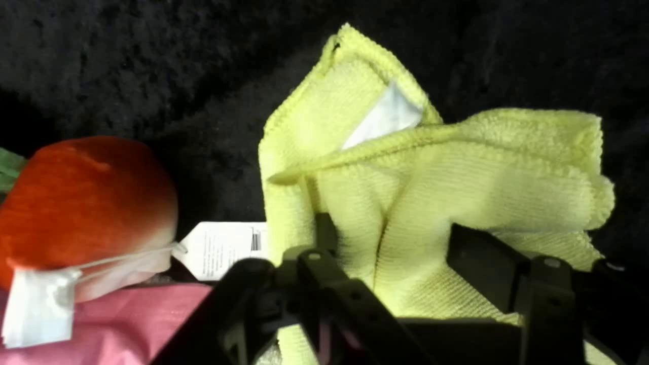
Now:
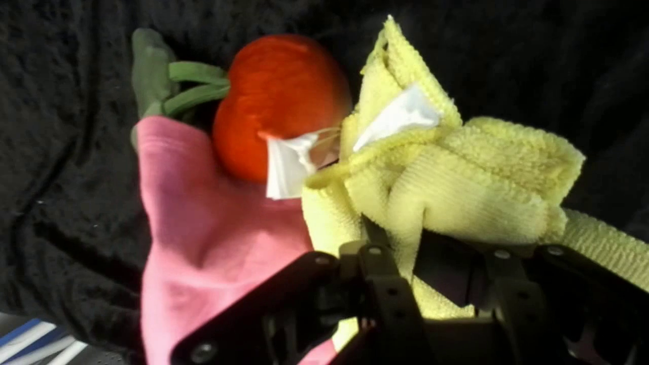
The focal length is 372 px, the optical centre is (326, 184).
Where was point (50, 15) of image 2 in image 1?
out of view
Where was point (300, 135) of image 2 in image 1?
[64, 268]
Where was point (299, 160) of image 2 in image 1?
[46, 301]
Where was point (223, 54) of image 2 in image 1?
[66, 131]
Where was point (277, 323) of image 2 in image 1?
on the gripper
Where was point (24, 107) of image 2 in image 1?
out of view
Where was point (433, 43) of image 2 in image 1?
hidden
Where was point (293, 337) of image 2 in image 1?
on the gripper
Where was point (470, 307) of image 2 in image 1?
on the gripper
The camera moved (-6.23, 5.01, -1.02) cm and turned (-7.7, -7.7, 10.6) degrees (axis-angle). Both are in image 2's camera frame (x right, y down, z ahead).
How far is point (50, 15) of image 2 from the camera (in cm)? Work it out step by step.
In image 1: out of view, so can't triangulate
Estimated depth ≈ 28.6 cm
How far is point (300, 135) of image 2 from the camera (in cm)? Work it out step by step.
In image 1: (64, 268)
Lens distortion: small
Corrected for the turn = (64, 268) rotated by (7.7, 7.7, -10.6) degrees = (151, 250)
Disparity in x = 151 − 300 = -149 px
Pixels from centre = 151 − 326 = -175 px
Depth = (focal length × move right − pixels from centre × move ahead) / disparity = (372 × (-6.23) − (-175) × (-1.02)) / (-149) = (-2317.56 − 178.5) / (-149) = -2496.06 / (-149) = 16.8 cm
